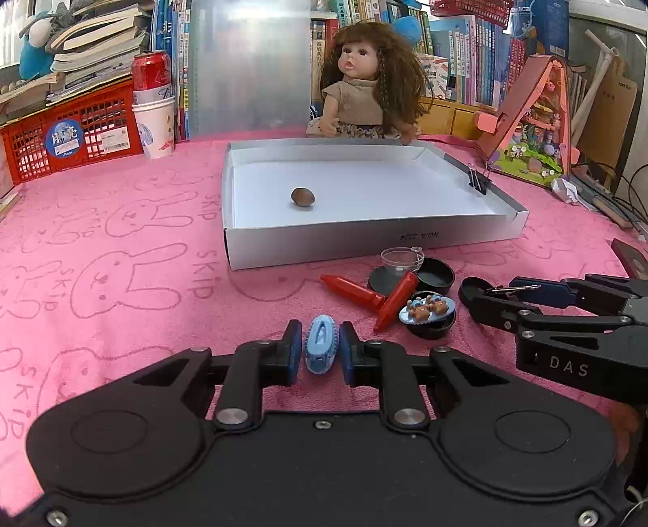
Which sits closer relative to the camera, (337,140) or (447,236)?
(447,236)

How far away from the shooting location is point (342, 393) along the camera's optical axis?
147 millimetres

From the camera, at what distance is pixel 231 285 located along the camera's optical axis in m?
0.207

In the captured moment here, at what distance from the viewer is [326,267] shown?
0.226 meters

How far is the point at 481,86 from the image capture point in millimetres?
578

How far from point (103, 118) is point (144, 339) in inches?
19.51

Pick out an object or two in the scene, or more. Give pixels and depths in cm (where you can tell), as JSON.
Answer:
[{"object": "pink cloth", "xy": [122, 251], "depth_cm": 22.7}, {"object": "small blue correction tape", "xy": [321, 343]}, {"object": "soda can", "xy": [152, 73], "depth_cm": 34.4}, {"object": "red plastic crate", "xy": [73, 134]}, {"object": "long-haired doll", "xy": [365, 81], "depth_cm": 42.9}, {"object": "nut", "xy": [303, 198], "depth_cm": 29.0}]

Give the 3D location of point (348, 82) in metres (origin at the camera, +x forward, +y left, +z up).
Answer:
(0.435, -0.041, 0.283)

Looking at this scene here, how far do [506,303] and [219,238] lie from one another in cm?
22.6

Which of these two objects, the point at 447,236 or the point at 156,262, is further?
the point at 447,236

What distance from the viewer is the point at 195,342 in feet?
0.542

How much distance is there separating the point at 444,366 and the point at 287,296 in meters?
0.134

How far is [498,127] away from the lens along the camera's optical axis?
451mm

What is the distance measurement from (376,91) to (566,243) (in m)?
0.368

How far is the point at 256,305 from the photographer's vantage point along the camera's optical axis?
0.634ft

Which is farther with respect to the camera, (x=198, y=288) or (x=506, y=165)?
(x=506, y=165)

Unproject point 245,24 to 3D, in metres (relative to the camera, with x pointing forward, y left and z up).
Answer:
(0.417, 0.141, 0.419)

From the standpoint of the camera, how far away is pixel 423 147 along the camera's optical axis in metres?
0.440
